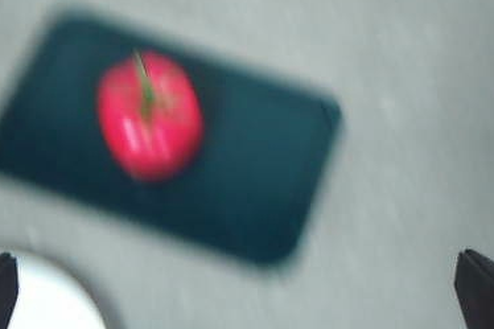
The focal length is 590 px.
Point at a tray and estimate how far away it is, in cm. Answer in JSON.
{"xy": [254, 171], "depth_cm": 48.3}
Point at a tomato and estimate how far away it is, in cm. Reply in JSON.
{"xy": [149, 116], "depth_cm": 42.4}
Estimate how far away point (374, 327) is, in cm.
45.4
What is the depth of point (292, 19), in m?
0.536
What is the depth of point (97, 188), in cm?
47.0
